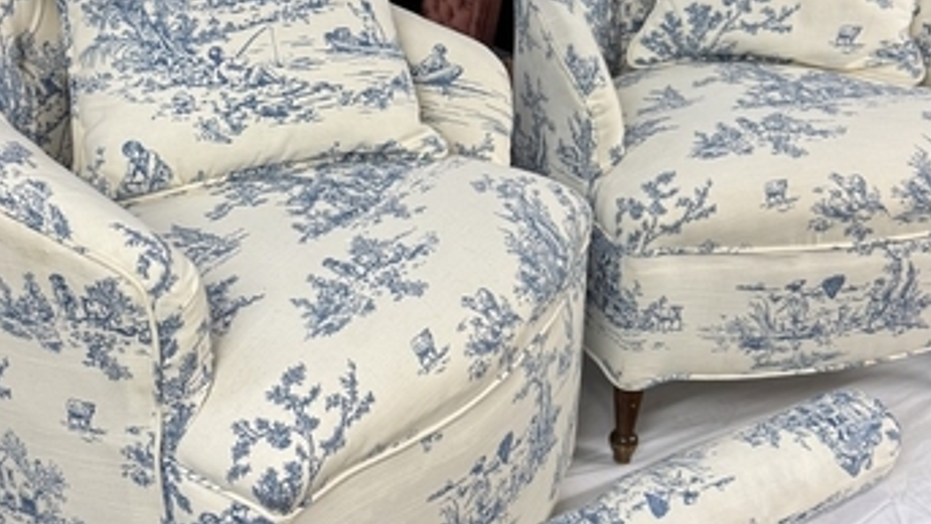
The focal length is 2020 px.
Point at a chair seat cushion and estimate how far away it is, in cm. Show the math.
Pixel: (362, 310)
Endpoints: (172, 441), (574, 196)
Span in pixels = sqrt((574 - 172)^2 + (441 - 196)^2) = 471 px
Physical span: about 39.5 cm
Distance from the camera = focal length * physical span / span in pixels = 2020 * 39.5 / 471 = 169.4 cm
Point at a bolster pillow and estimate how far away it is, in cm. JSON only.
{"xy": [701, 511], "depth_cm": 191.0}
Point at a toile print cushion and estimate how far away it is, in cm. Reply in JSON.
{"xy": [223, 17], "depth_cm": 189.5}
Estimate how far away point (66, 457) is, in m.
1.644
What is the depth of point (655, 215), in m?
2.006
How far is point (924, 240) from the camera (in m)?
2.089
